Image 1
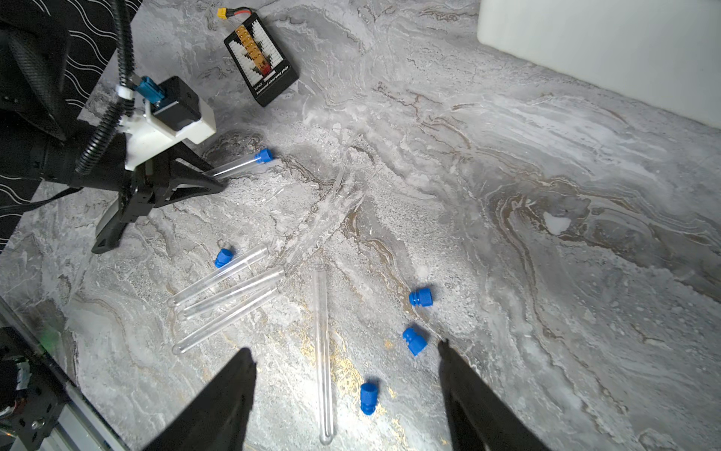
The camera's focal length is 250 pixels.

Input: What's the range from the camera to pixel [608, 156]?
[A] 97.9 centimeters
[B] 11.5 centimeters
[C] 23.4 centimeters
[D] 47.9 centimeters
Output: [C]
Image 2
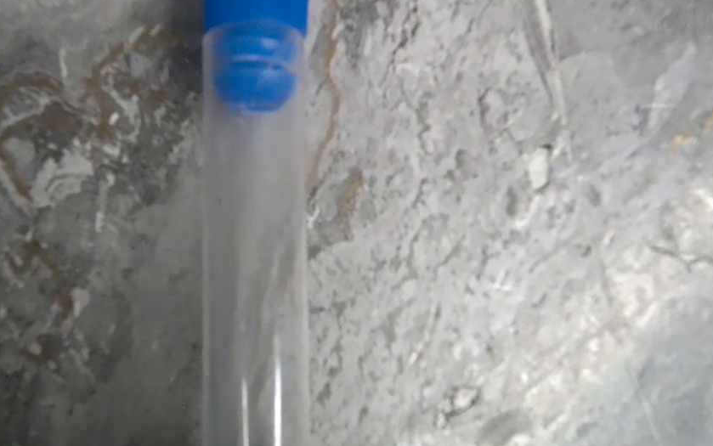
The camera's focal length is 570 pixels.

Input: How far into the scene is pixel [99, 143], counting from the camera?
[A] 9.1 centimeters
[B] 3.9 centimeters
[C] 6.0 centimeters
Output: [A]
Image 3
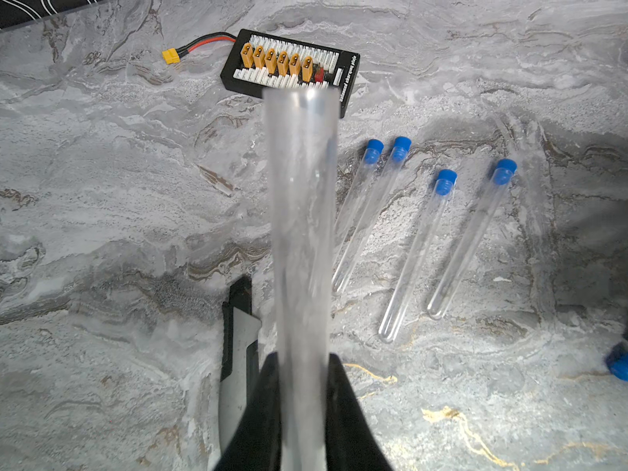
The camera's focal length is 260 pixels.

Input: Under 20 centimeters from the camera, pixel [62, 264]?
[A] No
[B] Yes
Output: [A]
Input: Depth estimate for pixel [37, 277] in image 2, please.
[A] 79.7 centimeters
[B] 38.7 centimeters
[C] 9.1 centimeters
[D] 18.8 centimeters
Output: [C]
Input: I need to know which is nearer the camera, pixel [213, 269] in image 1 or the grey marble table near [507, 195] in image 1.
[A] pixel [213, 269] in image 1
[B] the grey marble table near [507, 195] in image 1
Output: [B]
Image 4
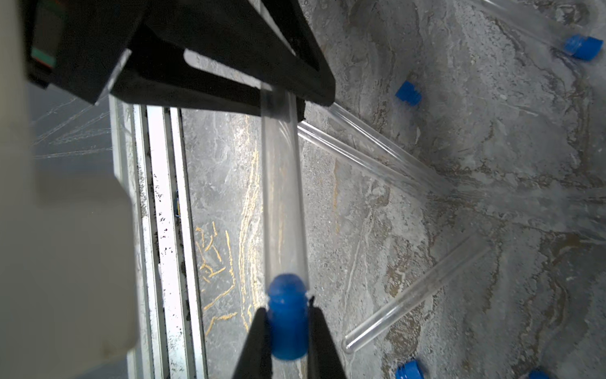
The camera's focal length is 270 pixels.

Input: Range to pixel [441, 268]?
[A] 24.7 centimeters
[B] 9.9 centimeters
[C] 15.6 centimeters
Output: [A]
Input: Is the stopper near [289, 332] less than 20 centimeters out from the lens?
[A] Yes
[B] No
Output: [A]
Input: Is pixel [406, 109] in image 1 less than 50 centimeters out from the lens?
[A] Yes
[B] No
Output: [A]
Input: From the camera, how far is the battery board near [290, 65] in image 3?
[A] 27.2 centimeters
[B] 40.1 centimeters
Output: [A]
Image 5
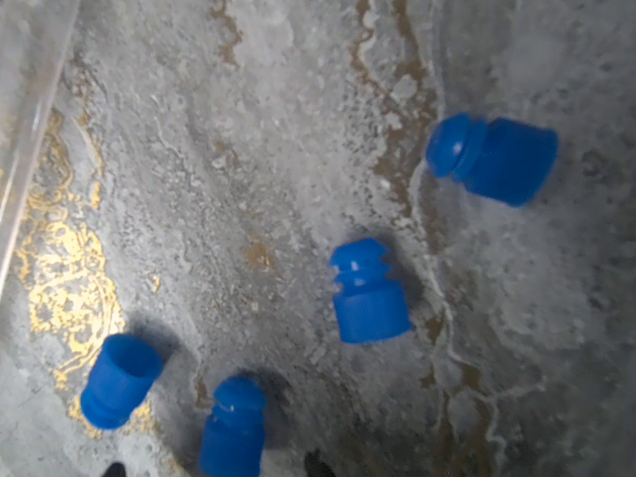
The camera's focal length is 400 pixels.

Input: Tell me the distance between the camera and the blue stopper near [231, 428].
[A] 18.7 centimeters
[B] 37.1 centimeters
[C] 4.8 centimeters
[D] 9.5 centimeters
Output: [D]
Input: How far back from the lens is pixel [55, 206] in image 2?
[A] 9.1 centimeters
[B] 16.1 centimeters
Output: [A]
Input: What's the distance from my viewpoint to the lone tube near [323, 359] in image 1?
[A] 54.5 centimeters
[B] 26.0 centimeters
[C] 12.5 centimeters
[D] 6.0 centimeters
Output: [B]
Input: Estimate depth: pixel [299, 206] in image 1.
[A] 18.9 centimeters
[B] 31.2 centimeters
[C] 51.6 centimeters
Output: [B]
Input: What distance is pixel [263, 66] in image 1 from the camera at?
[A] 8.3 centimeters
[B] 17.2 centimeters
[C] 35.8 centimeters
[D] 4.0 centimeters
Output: [C]
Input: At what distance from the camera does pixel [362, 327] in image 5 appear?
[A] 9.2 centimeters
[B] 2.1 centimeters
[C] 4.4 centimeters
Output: [A]
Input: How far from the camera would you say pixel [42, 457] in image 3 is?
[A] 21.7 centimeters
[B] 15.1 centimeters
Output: [A]
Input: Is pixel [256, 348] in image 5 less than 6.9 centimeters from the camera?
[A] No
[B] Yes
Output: [A]
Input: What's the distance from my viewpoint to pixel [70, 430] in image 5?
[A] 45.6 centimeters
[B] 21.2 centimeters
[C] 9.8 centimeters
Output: [C]
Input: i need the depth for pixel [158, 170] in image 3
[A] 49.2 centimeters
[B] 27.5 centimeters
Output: [B]
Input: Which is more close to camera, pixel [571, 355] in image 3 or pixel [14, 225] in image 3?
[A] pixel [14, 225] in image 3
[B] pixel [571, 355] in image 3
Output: [B]
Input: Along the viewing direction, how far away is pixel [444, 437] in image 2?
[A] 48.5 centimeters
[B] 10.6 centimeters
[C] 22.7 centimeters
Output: [B]
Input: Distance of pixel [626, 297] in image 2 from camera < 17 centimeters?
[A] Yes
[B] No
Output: [A]
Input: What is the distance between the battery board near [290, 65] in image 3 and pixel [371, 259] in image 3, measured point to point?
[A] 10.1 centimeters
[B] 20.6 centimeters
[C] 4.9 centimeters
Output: [B]
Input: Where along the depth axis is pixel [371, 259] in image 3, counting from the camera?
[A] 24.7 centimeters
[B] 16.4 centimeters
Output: [A]
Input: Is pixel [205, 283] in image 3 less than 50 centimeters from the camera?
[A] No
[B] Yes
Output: [B]
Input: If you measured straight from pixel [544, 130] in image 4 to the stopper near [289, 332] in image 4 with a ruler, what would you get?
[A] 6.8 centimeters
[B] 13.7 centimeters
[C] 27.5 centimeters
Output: [C]
